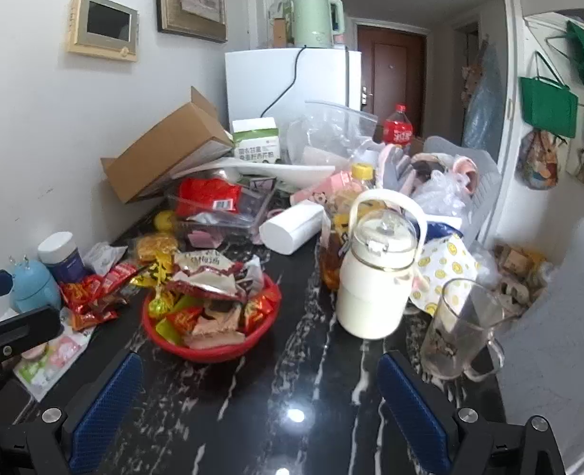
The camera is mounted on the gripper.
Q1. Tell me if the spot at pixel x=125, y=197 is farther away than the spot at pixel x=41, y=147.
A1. yes

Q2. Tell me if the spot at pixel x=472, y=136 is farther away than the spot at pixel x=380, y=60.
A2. no

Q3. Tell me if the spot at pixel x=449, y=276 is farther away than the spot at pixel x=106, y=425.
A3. yes

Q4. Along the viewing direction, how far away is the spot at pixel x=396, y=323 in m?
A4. approx. 0.366 metres

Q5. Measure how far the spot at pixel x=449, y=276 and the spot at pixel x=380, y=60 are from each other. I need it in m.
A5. approx. 3.735 metres

